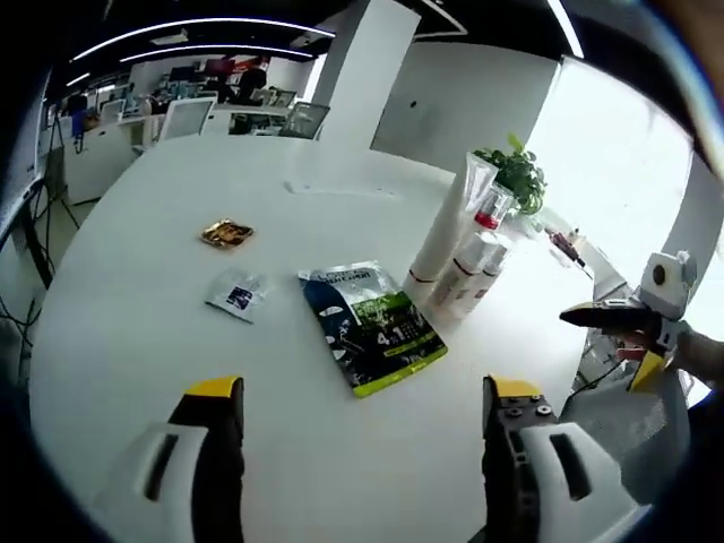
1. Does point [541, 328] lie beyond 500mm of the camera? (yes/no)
No
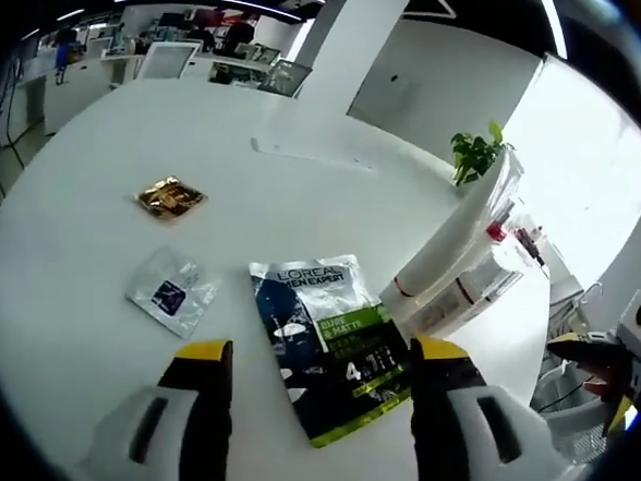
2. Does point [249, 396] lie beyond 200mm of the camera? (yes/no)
No
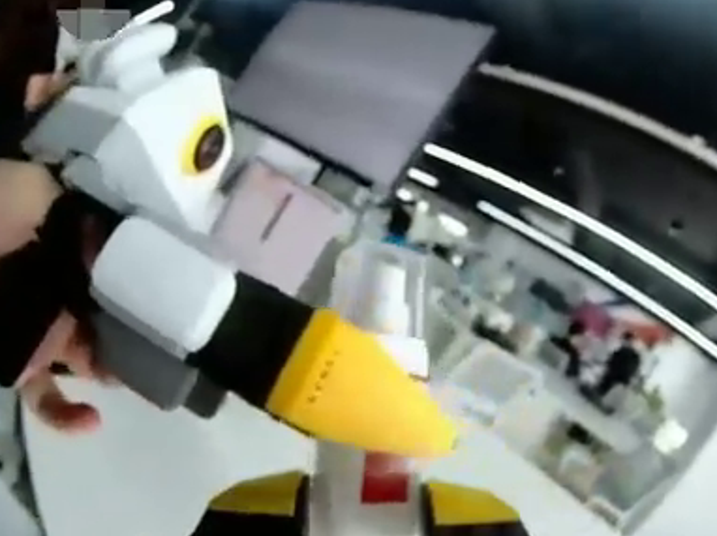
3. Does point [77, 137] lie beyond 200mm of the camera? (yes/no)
No
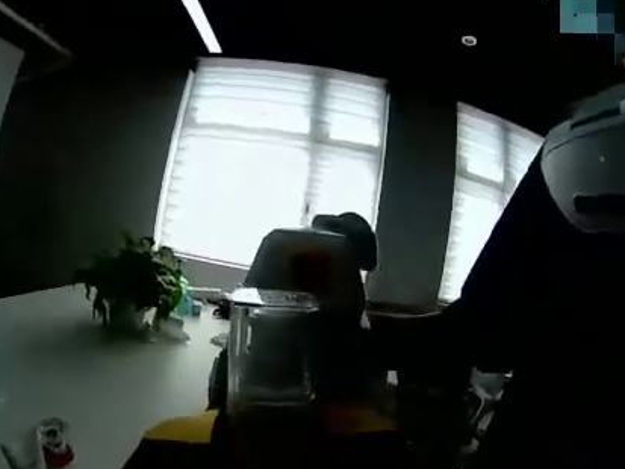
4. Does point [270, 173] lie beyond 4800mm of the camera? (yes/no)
No
